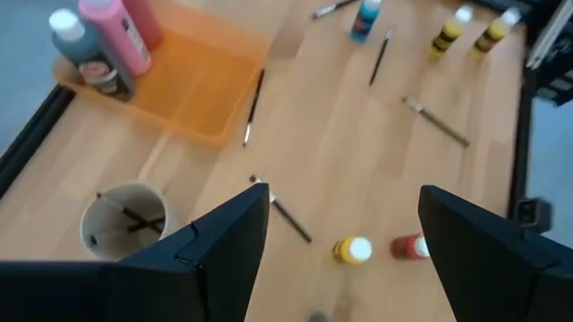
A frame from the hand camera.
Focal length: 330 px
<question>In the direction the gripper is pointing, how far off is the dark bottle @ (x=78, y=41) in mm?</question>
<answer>303mm</answer>
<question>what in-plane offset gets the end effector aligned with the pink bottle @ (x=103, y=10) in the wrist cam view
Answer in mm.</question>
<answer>269mm left, 68mm up</answer>
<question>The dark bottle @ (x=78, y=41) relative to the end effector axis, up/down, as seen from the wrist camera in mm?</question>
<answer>34mm up</answer>
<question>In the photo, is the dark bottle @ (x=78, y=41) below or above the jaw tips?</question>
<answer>above</answer>
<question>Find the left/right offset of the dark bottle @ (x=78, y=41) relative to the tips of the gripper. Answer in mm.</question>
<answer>285mm left</answer>
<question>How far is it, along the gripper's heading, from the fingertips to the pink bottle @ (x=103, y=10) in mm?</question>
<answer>337mm</answer>
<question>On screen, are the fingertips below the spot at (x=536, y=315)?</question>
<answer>no</answer>
